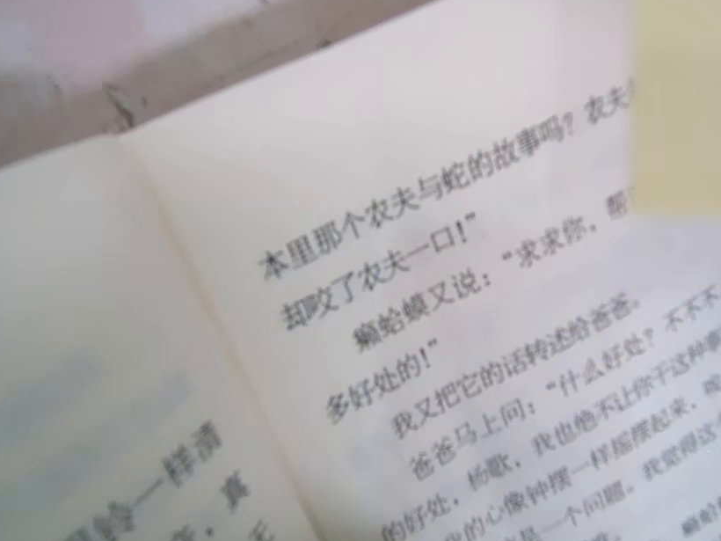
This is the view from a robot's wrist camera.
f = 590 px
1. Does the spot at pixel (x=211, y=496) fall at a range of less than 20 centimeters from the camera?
Yes.
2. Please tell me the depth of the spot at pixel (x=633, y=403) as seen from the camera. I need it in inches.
4.1 inches.
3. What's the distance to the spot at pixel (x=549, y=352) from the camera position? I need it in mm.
100 millimeters.
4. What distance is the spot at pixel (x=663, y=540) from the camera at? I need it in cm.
11.0 centimeters.
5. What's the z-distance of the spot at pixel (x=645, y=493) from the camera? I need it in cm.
10.8 centimeters.
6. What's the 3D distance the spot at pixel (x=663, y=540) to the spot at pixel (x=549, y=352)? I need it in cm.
4.6 centimeters.
